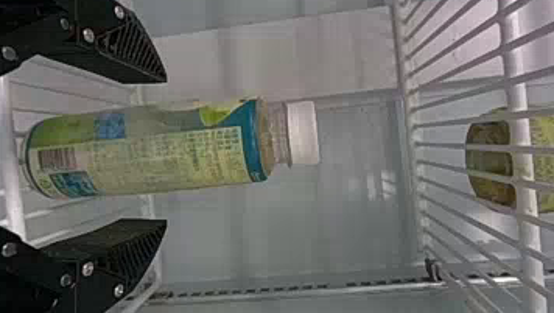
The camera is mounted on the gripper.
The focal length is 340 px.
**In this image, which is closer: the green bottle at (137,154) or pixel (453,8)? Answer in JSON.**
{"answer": "green bottle at (137,154)"}

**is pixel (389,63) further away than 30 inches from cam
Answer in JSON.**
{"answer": false}

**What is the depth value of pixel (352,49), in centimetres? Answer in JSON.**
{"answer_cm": 33.8}

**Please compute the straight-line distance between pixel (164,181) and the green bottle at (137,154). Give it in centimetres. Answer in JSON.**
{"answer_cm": 2.2}

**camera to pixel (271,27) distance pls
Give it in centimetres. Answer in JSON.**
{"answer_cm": 34.5}

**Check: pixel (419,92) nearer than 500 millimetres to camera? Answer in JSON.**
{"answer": true}

